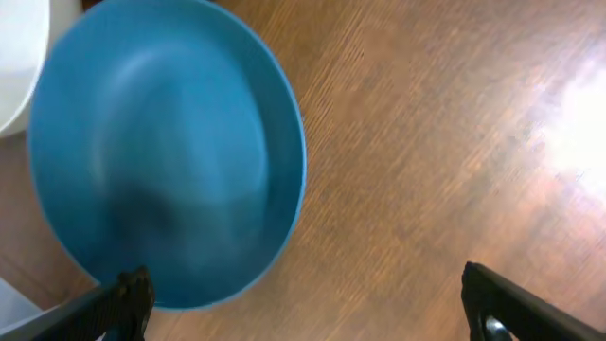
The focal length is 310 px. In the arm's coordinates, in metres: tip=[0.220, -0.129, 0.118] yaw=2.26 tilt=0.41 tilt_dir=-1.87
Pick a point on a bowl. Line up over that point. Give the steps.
Bowl: at (167, 138)
Going straight down, the gripper lands at: (342, 203)
Offset right in the image ~ -0.134 m
Offset up in the image ~ 0.045 m
Image right, in the arm's axes = (cos(yaw), sin(yaw)) = (cos(2.26), sin(2.26)) = (-0.636, 0.772)
Image up, in the arm's axes = (-sin(yaw), cos(yaw)) = (-0.772, -0.636)
Move = offset right * image right + offset up * image up = -0.134 * (-0.636, 0.772) + 0.045 * (-0.772, -0.636) = (0.050, -0.132) m
New position = tip + move = (0.220, -0.129) + (0.050, -0.132) = (0.270, -0.261) m
Distance to move = sqrt(0.050**2 + (-0.132)**2) = 0.141 m
Lined up before the move (within 0.02 m)? 0.141 >= 0.02, so no
